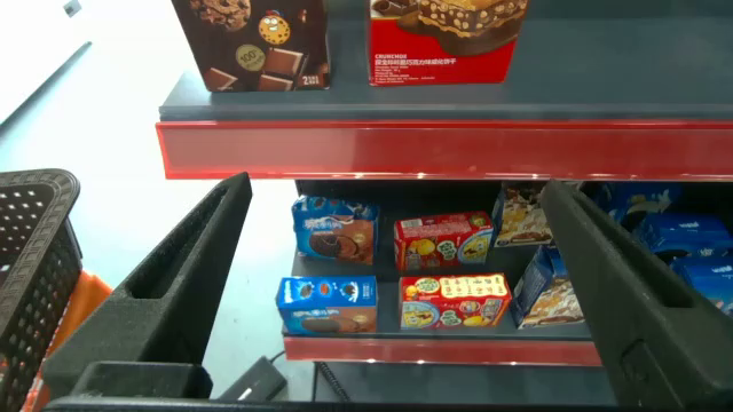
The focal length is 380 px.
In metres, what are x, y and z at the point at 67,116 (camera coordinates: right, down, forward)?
(-1.268, -0.410, 1.579)

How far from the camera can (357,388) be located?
2.835 feet

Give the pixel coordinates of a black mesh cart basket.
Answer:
(33,275)

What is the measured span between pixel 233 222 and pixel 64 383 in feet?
0.185

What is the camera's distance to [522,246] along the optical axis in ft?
2.038

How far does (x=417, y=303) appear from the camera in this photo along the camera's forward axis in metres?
0.494

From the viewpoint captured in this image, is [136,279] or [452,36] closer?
[136,279]

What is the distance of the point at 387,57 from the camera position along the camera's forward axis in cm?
24.6

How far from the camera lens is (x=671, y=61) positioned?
281 millimetres

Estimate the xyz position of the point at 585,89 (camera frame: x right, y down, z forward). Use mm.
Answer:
(153, -85, 258)

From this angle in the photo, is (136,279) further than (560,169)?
No

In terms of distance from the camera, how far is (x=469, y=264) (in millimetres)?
598

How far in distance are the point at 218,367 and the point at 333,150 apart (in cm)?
88.6

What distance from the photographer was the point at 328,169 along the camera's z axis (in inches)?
10.00

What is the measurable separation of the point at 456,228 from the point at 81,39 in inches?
89.75

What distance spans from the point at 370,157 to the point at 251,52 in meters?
0.101

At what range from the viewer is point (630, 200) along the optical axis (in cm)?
55.7

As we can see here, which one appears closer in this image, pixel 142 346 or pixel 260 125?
pixel 142 346
